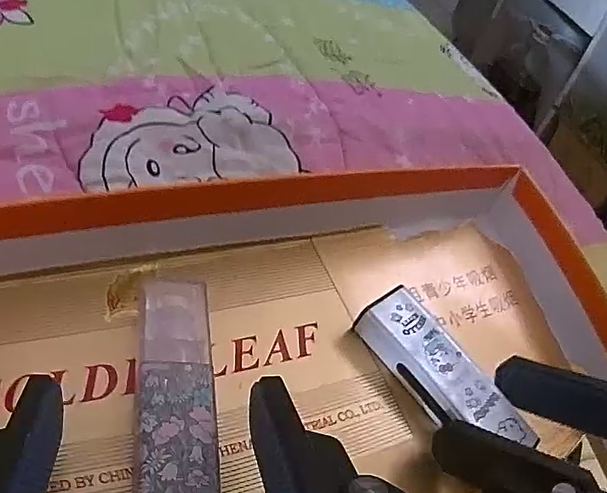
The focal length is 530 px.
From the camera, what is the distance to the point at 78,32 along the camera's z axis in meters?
0.252

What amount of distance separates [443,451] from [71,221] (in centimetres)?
13.5

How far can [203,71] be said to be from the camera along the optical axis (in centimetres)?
25.9

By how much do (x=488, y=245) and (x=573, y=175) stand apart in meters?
1.173

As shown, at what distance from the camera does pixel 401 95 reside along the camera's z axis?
1.035ft

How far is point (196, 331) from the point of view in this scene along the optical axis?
0.139 meters

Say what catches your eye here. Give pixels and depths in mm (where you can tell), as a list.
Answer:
- floral-patterned clear spray bottle (179,437)
- orange-rimmed cardboard tray (136,207): 153 mm
- case (434,352): 175 mm
- cartoon quilt (85,79): 227 mm

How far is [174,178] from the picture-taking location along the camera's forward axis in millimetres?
203

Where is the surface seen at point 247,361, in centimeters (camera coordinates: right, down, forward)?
(-1.7, 3.6, 16.2)

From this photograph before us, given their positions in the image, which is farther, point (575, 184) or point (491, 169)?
point (575, 184)

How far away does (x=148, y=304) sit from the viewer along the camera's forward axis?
141 millimetres

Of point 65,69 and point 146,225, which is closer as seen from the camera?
point 146,225

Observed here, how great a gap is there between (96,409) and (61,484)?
24 mm

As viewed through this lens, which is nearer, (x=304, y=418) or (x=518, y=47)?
(x=304, y=418)

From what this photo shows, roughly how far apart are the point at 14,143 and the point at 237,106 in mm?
106

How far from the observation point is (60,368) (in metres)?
0.137

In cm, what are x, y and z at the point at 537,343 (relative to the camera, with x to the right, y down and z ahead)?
(10.7, 4.1, 21.6)

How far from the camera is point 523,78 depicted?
1.405 metres
